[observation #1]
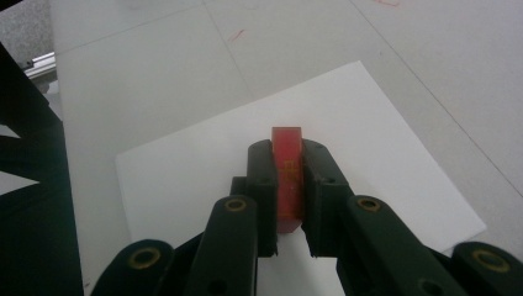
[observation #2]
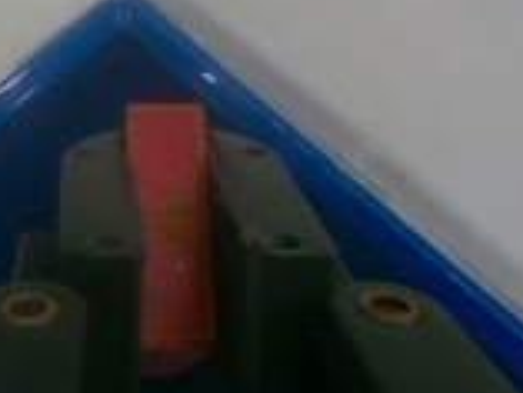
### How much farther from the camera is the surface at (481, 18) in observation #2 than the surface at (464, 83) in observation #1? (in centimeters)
5

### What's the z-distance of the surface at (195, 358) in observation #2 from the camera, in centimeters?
9

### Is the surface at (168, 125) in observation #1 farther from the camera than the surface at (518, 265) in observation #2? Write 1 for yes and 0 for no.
0

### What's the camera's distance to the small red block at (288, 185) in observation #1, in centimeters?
9

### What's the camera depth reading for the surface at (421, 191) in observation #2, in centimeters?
18

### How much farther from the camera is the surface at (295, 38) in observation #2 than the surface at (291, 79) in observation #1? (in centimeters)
3

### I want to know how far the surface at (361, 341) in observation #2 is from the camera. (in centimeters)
7

